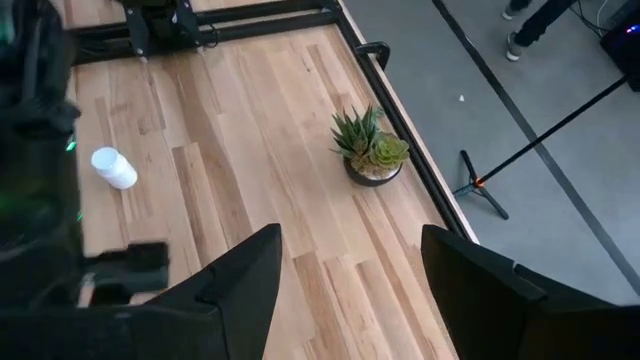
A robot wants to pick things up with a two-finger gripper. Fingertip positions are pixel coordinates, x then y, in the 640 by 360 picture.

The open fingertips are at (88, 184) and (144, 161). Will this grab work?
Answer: Yes

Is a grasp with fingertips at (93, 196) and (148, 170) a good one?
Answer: No

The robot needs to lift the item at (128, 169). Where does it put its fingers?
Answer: [[96, 181], [132, 156]]

